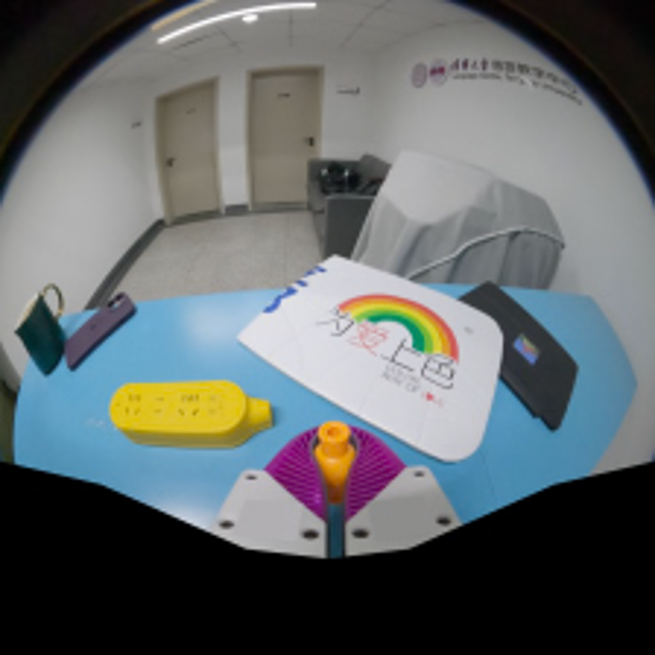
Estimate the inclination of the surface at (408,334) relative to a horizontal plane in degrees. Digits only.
4
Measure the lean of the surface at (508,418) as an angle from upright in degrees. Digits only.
90
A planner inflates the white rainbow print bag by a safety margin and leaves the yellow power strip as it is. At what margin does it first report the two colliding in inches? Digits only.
1.8
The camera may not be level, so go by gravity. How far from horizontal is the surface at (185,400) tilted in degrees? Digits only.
1
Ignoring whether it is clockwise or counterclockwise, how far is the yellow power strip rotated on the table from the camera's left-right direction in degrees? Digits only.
10
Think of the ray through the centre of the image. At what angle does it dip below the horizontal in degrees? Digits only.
45
